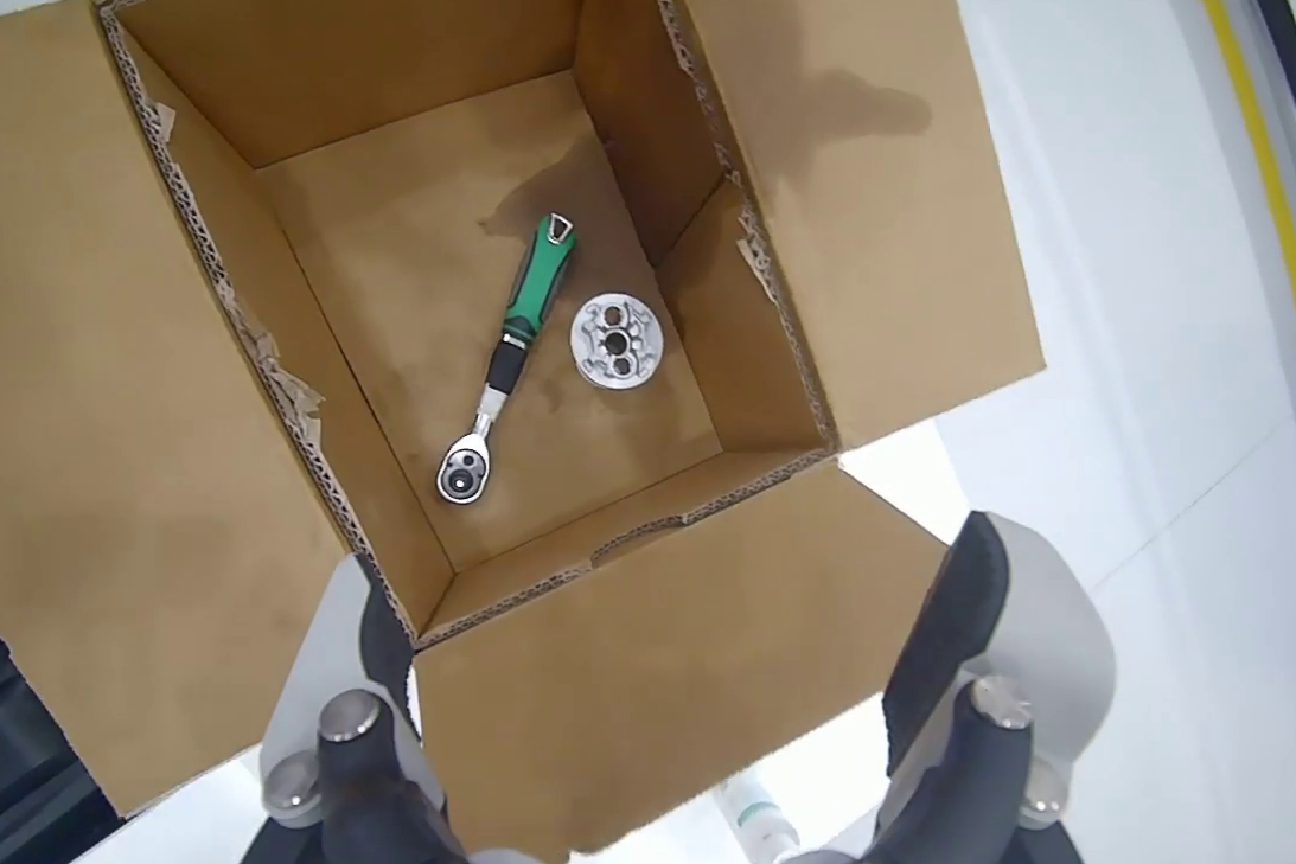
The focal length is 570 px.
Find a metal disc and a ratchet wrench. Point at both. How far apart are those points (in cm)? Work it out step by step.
Metal disc: pixel (617, 343), depth ≈ 36.8 cm
Ratchet wrench: pixel (516, 354), depth ≈ 38.0 cm
Gap across the image ≈ 6.9 cm
Depth gap = 38.0 - 36.8 = 1.2 cm
Distance = √(gap across the image² + depth gap²) = √(6.9² + 1.2²) = 7.0 cm
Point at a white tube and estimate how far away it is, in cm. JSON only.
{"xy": [759, 818], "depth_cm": 40.8}
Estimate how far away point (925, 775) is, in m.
0.073
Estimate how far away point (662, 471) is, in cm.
42.7
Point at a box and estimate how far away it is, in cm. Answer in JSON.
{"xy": [338, 83], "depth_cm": 30.4}
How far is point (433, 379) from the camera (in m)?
0.382
